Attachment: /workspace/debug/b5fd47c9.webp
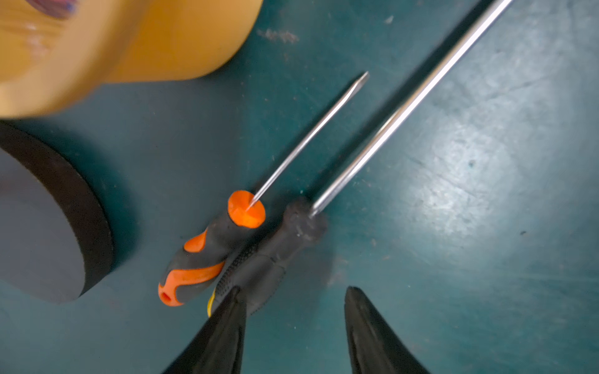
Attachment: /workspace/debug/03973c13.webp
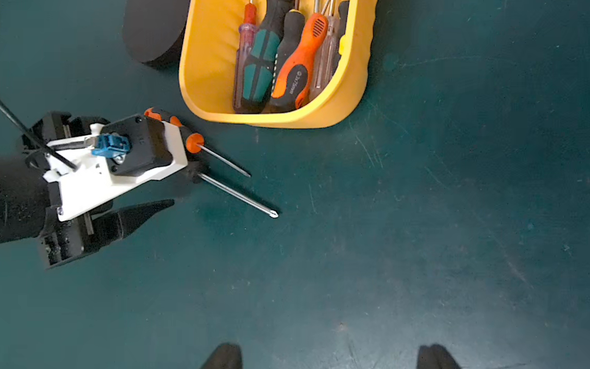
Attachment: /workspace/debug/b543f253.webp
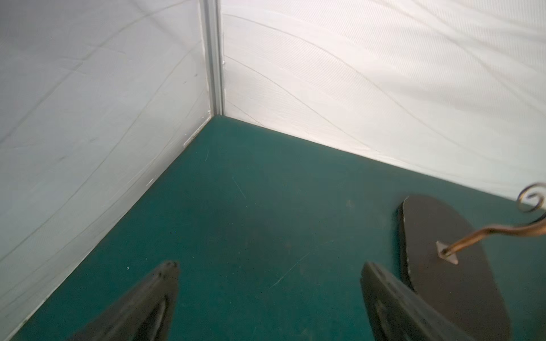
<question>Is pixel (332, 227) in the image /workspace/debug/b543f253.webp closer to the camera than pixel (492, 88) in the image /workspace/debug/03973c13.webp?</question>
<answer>no</answer>
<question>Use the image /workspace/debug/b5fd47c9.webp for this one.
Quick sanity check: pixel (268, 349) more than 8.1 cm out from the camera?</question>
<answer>yes</answer>
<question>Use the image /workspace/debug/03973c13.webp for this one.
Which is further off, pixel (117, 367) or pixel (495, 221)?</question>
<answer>pixel (117, 367)</answer>
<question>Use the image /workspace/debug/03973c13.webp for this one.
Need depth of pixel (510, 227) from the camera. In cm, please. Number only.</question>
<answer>23.1</answer>
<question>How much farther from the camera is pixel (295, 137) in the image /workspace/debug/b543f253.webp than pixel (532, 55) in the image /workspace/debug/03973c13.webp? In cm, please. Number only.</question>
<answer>22.9</answer>
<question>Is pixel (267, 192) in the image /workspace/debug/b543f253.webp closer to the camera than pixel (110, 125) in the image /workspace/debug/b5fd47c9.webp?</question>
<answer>no</answer>
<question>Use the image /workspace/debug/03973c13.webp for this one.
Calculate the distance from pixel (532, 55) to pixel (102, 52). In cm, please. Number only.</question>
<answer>51.6</answer>
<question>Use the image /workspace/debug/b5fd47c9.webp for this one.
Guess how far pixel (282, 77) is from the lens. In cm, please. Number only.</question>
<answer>8.9</answer>
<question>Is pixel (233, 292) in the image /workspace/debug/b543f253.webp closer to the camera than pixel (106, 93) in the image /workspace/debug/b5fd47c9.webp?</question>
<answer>no</answer>
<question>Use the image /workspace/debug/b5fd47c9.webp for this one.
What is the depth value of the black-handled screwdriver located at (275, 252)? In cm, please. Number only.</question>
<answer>9.8</answer>
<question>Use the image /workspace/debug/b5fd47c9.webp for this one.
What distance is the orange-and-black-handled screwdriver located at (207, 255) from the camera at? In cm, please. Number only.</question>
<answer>10.5</answer>
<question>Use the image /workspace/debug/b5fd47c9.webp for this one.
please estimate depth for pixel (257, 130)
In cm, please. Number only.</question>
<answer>9.9</answer>
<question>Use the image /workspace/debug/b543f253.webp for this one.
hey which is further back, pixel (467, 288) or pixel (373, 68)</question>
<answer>pixel (373, 68)</answer>
